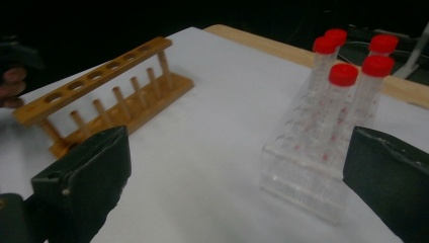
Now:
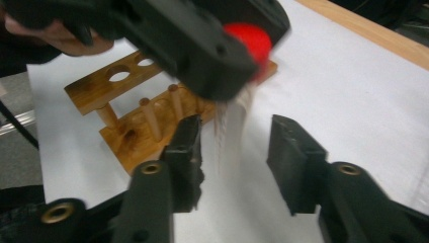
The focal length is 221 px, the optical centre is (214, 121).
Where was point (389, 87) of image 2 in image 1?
[277, 82]
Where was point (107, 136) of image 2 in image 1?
[54, 150]
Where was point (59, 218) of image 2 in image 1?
on the gripper
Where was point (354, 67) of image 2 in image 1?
[253, 73]
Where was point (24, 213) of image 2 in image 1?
out of view
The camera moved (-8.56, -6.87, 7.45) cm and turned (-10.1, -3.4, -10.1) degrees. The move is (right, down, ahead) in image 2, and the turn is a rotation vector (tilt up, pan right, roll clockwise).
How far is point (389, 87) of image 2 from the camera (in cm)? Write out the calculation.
In image 1: (277, 82)
Lens distortion: small
Without the rotation = (277, 82) rotated by (10.1, 3.4, 10.1) degrees = (304, 53)
Disparity in x = 304 − 389 = -85 px
Pixels from centre = 304 − 214 = 90 px
Depth = (focal length × move right − pixels from centre × move ahead) ÷ disparity = (221 × (-8.56) − 90 × 7.45) ÷ (-85) = (-1891.76 − 670.5) ÷ (-85) = -2562.26 ÷ (-85) = 30.1 cm
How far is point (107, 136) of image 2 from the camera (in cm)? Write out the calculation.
In image 1: (54, 150)
Lens distortion: small
Without the rotation = (54, 150) rotated by (10.1, 3.4, 10.1) degrees = (74, 84)
Disparity in y = 84 − 136 = -52 px
Pixels from centre = 84 − 121 = -37 px
Depth = (focal length × move down − pixels from centre × move ahead) ÷ disparity = (221 × (-6.87) − (-37) × 7.45) ÷ (-52) = (-1518.27 − (-275.65)) ÷ (-52) = -1242.62 ÷ (-52) = 23.9 cm
